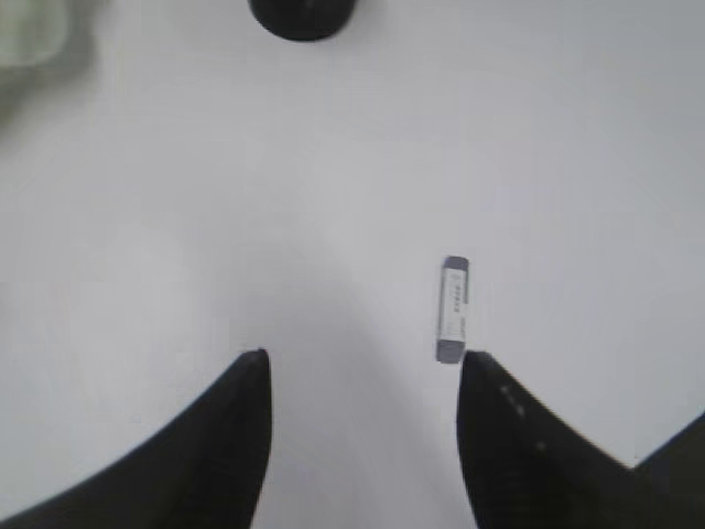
<question>the eraser at (x=452, y=310), width</question>
<answer>~1.7cm</answer>
<question>The eraser at (x=452, y=310) — real length?</question>
<answer>~6.4cm</answer>
